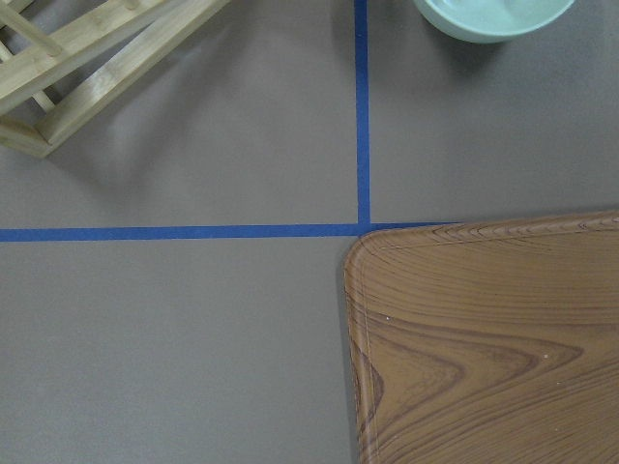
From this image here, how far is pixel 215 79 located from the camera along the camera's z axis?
1.213 ft

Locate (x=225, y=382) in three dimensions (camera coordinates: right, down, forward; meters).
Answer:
(-0.069, 0.121, 0.369)

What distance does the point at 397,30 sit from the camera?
372 millimetres

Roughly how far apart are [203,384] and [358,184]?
0.682 ft

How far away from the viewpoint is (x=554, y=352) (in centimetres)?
36.3

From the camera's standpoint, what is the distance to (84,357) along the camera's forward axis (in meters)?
0.368

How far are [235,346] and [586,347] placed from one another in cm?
28.5

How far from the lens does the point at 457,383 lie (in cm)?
36.2

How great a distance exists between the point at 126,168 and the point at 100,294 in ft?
0.345

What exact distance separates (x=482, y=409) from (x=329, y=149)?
0.245m

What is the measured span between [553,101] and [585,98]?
1.07 inches

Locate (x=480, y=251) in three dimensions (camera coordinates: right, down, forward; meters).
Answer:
(0.137, 0.014, 0.362)

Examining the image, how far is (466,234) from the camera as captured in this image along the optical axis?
1.189 feet

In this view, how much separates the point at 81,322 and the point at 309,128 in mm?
245

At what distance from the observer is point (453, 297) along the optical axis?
36.2 centimetres

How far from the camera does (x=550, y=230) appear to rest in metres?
0.363

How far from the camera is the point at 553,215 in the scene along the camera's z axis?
37.1 centimetres

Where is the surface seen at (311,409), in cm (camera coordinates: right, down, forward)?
(0.2, 14.3, 36.9)
